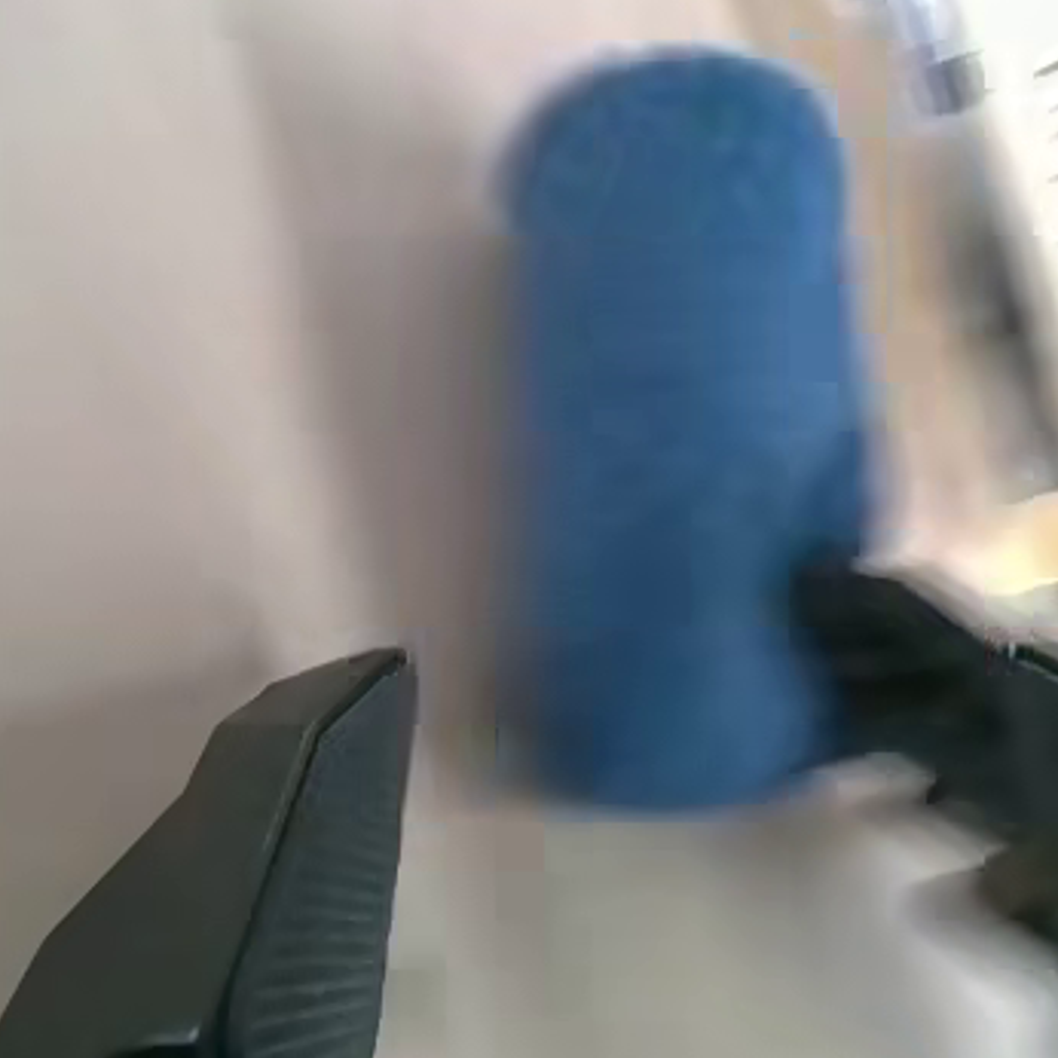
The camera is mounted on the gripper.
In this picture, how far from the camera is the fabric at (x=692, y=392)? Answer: 15 cm
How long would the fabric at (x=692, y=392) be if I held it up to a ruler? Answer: 9 cm
